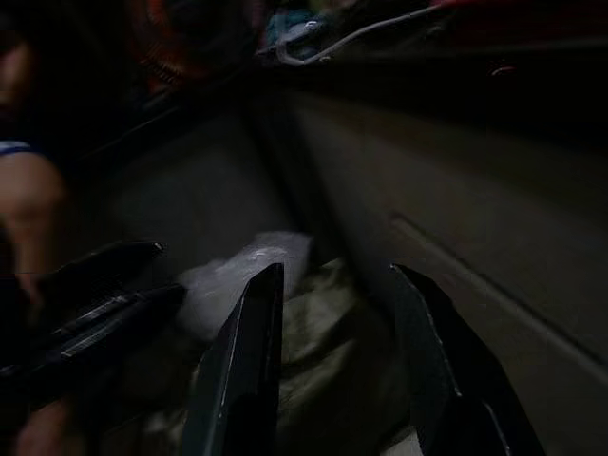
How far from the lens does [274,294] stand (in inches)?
3.61

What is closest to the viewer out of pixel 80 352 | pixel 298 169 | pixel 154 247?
pixel 80 352

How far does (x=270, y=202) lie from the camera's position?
981 millimetres

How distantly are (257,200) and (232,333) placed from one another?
904 millimetres

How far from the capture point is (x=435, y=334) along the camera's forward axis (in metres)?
0.078

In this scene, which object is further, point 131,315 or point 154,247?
point 154,247

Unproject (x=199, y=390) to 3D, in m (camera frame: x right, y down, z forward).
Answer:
(-0.019, 0.031, 0.071)

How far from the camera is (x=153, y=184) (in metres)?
0.896

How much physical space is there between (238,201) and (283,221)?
0.126 m

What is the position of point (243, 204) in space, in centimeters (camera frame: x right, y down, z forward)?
(-15.3, -4.7, 97.0)

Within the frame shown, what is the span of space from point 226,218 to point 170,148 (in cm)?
21.3

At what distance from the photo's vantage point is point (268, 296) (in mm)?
90

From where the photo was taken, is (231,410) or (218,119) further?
(218,119)

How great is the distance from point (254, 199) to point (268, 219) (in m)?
0.066

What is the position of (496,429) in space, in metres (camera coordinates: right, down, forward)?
(0.031, 0.034, 0.062)

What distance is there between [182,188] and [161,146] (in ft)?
0.350

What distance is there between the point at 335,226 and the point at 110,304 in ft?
1.990

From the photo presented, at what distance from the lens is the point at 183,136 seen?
2.930ft

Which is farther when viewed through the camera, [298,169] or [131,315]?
[298,169]

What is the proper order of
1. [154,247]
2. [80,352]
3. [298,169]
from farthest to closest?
[298,169] > [154,247] > [80,352]

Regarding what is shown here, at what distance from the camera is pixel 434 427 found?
0.071 meters

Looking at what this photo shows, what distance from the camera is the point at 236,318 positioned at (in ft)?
0.267

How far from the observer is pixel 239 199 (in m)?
0.964
